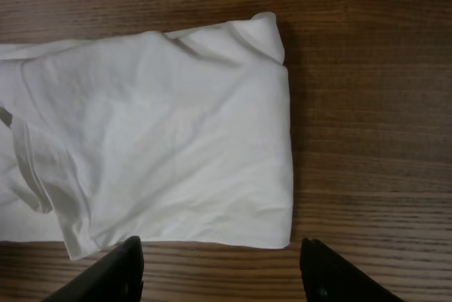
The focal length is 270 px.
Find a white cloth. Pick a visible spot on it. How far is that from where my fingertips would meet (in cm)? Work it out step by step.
Where the fingertips would meet: at (227, 250), depth ≈ 9.5 cm
White cloth: at (149, 111), depth ≈ 21.3 cm
Forward = object depth − fingertip depth = 21.3 − 9.5 = 11.8 cm
Right of the fingertips ≈ -6.1 cm
Down from the fingertips ≈ -6.5 cm
Distance = √(forward² + right² + down²) = √(11.8² + (-6.1)² + (-6.5)²) = 14.8 cm
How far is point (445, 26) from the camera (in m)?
0.180
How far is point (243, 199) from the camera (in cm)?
22.0
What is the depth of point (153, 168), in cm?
22.4
